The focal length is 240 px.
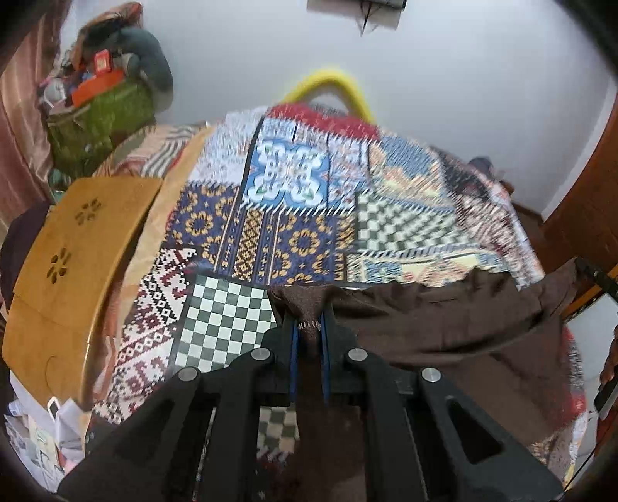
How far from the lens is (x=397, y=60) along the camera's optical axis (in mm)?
812

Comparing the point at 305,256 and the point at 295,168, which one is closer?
the point at 305,256

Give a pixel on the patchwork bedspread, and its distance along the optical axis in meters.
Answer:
(286, 232), 0.340 meters

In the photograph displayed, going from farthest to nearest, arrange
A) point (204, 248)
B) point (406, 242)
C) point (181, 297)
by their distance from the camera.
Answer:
point (406, 242)
point (204, 248)
point (181, 297)

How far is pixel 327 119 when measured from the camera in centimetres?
45.7

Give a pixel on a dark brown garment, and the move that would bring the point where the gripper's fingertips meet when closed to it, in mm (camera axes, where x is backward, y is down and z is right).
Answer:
(437,324), offset (-83, 45, 132)

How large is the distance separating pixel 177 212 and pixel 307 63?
102.1 centimetres

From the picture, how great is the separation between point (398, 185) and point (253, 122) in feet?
0.994

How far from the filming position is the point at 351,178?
0.380 meters

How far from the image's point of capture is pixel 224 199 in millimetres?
340

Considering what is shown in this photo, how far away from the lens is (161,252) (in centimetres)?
28.0

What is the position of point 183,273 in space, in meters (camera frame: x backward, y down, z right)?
(-0.267, 0.031, -0.160)

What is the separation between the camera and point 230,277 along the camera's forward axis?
28.5 centimetres

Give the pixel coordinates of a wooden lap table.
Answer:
(73,263)

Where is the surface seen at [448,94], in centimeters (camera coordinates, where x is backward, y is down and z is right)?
(-90.2, -81.5, 72.8)

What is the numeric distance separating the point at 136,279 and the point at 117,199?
0.250 m

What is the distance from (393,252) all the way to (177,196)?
0.340 metres

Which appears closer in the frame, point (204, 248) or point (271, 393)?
point (271, 393)

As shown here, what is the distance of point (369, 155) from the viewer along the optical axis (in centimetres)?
43.6

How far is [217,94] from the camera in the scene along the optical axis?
3.264 feet
